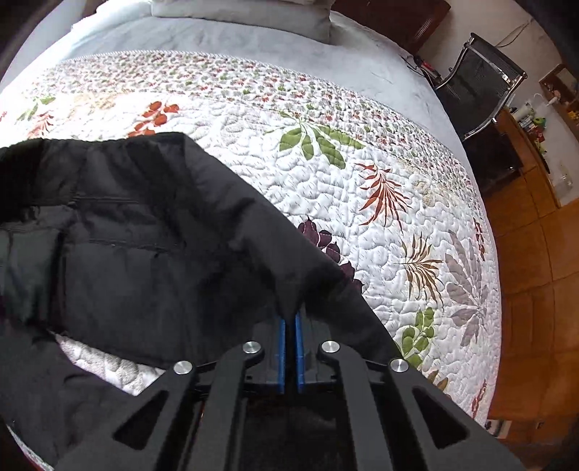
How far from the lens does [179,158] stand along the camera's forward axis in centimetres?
15.4

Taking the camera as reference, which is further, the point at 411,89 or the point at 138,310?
the point at 411,89

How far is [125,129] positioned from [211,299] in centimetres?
24.2

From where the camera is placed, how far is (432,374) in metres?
0.185

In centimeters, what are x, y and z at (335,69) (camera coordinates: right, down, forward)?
(9.8, -38.0, 35.7)

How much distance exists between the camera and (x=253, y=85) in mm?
271

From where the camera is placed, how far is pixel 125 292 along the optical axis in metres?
0.134

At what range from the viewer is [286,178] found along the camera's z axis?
217 millimetres

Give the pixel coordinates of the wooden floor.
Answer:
[535,290]

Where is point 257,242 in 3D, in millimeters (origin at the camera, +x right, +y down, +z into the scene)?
(-20, -3, 136)

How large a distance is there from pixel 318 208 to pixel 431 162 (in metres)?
0.282

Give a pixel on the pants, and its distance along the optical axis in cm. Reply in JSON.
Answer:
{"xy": [144, 232], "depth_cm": 15.6}

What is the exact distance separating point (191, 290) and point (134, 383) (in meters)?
0.097

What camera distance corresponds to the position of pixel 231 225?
5.76 inches

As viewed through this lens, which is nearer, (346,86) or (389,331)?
(389,331)

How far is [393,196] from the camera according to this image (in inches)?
10.04

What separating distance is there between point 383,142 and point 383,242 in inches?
7.03

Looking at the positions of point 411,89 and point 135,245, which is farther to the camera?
point 411,89

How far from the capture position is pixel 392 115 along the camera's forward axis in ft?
1.118
